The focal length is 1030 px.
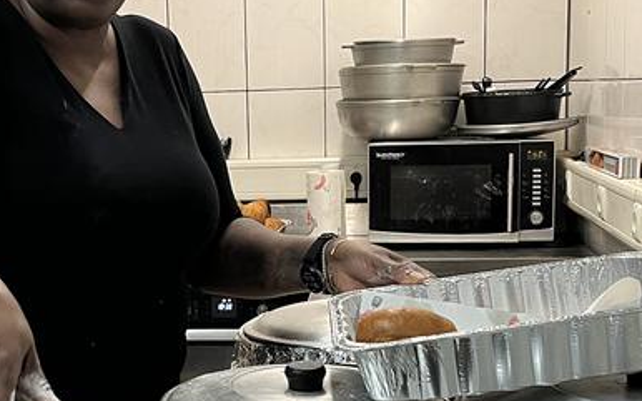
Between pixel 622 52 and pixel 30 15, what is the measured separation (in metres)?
1.60

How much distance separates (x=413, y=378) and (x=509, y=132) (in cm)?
181

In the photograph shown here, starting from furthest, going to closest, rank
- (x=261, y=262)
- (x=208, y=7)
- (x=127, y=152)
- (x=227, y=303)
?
1. (x=208, y=7)
2. (x=227, y=303)
3. (x=261, y=262)
4. (x=127, y=152)

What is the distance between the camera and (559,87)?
2.75 m

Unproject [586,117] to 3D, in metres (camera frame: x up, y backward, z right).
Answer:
(0.23, -2.96, 0.73)

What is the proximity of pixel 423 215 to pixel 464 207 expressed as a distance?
11 centimetres

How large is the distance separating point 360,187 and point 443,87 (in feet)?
1.63

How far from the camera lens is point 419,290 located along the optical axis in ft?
4.53

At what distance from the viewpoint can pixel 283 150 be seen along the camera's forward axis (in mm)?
3330

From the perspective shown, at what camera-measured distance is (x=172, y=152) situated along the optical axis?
1.32 m

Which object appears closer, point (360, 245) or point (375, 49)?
point (360, 245)

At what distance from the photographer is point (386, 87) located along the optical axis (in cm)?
278

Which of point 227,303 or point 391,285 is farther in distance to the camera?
point 227,303

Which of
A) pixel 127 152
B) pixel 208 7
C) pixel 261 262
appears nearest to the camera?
pixel 127 152

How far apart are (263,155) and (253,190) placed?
16 centimetres

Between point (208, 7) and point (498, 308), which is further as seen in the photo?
point (208, 7)

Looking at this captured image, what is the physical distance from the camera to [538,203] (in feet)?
8.90

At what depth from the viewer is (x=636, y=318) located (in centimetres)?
100

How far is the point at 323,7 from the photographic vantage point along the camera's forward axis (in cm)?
328

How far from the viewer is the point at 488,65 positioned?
3278 millimetres

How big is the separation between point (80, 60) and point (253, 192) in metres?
1.92

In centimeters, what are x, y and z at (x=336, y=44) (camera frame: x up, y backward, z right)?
(49, -328, 4)

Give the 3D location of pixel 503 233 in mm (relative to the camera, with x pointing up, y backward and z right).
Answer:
(-88, -2707, 464)
